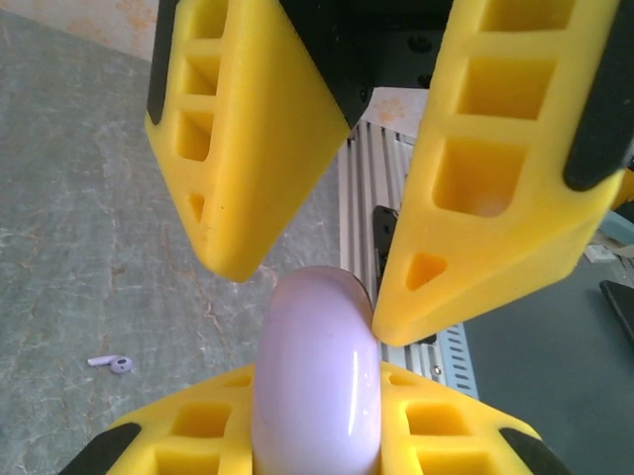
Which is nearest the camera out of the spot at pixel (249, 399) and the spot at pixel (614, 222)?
The spot at pixel (249, 399)
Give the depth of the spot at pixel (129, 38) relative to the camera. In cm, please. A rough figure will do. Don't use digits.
Sixty-one centimetres
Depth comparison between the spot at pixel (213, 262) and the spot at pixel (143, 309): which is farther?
The spot at pixel (143, 309)
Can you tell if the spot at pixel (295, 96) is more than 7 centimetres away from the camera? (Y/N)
Y
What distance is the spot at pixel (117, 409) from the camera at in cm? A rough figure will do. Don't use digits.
Thirty centimetres
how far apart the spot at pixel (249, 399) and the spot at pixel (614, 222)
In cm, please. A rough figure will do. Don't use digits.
Eighty-three centimetres
